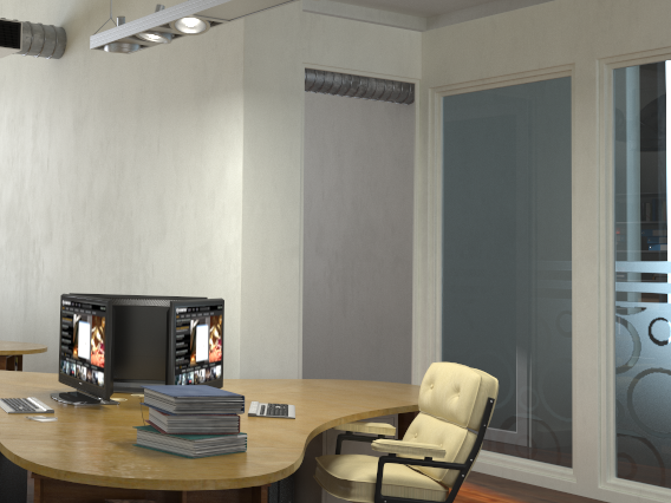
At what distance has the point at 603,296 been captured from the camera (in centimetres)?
768

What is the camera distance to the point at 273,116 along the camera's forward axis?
309 inches

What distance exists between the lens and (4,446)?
13.1 feet

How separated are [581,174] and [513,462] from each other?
2124 millimetres

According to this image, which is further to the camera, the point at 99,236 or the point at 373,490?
the point at 99,236

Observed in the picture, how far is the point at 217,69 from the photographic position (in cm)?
789

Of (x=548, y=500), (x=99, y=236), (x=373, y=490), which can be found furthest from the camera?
(x=99, y=236)

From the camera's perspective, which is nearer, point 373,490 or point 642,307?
point 373,490

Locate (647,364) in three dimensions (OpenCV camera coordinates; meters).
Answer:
(1.94, 0.71, 7.51)

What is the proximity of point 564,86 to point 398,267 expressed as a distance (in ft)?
17.5

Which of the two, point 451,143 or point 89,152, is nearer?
point 451,143

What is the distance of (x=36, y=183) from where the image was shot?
10141 millimetres

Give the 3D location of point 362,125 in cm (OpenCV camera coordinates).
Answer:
(32, -158, 1356)

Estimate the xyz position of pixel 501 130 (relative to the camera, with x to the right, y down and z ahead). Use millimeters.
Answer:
(1200, -915, 8373)

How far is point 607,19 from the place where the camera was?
7.66 meters

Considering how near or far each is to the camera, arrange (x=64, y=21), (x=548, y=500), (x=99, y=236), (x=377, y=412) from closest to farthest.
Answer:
(x=377, y=412)
(x=548, y=500)
(x=99, y=236)
(x=64, y=21)

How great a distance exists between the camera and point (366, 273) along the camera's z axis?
44.1ft

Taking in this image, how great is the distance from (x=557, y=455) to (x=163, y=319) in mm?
3316

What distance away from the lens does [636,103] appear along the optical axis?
24.9 feet

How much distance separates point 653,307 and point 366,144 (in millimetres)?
6437

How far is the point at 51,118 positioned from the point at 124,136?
145cm

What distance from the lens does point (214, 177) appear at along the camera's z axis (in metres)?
7.89

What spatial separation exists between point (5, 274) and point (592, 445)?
19.4 ft
